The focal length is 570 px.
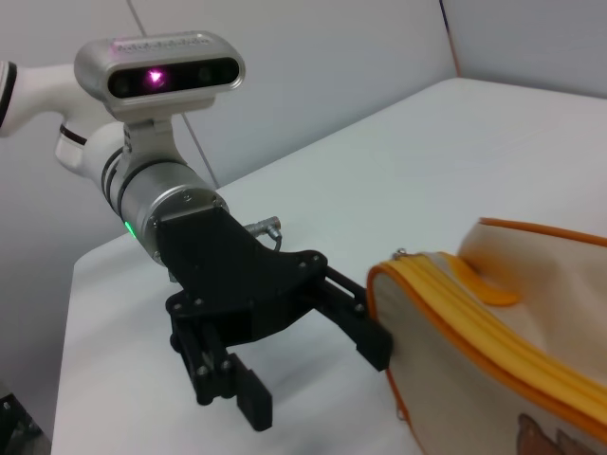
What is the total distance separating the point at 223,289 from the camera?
0.908 feet

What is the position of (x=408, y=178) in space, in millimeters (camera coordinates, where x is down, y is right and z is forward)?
(-55, 107, 622)

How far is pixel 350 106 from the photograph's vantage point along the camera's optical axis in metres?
0.88

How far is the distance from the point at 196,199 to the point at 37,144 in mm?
493

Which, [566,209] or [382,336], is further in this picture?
[566,209]

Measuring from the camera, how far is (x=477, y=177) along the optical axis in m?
0.56

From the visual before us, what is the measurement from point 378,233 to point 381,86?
413 millimetres

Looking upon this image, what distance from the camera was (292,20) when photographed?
80.6 centimetres

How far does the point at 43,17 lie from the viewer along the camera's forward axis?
0.71m

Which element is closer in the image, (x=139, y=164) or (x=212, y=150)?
(x=139, y=164)

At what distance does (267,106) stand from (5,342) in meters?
0.50

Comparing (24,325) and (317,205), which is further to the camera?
(24,325)

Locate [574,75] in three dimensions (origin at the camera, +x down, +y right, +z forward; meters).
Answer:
(-0.177, 0.304, 0.667)

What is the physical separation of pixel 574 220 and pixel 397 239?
0.471 feet

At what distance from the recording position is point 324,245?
55.6 cm

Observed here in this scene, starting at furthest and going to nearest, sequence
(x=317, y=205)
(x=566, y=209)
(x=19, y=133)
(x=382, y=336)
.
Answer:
(x=19, y=133), (x=317, y=205), (x=566, y=209), (x=382, y=336)

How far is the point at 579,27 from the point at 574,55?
35 millimetres

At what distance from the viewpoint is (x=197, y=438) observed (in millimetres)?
381

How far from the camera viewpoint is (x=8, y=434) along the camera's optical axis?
1.75 metres

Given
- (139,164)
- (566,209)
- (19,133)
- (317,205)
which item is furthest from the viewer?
(19,133)

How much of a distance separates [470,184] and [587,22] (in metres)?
0.23

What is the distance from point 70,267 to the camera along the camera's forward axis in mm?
809

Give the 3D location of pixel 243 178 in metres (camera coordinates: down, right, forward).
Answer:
(-0.073, -0.096, 0.828)
